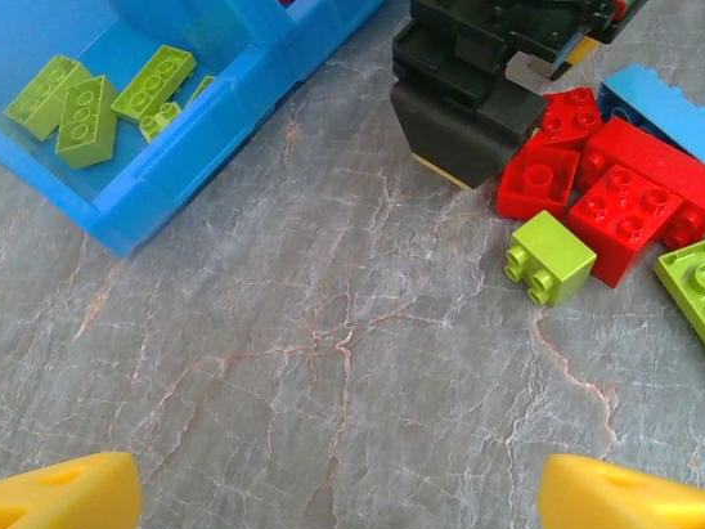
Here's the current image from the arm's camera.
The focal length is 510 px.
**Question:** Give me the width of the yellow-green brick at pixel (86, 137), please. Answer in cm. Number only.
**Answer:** 3.8

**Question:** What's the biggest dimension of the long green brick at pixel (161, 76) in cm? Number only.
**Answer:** 6.5

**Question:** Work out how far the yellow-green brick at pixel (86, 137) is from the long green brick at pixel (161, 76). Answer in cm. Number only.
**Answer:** 7.0

